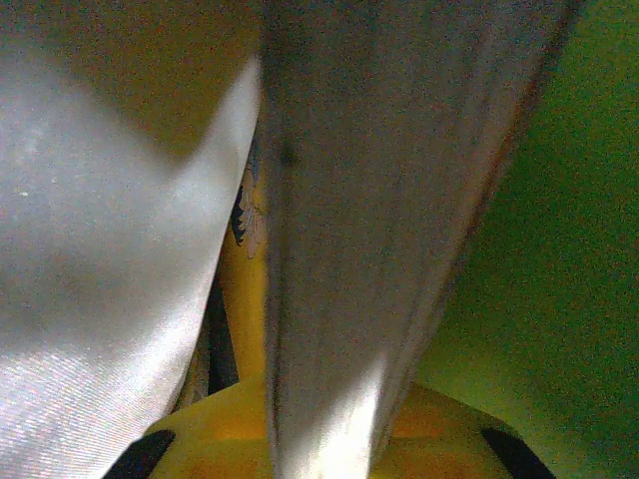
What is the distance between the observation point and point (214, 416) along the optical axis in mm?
71

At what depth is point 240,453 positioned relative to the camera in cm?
6.1

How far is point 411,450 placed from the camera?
0.057 metres

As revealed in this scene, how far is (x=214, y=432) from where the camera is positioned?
71mm

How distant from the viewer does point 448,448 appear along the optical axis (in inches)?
2.27

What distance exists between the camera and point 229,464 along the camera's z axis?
59mm

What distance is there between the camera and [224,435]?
0.071 meters

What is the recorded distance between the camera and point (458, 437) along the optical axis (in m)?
0.066
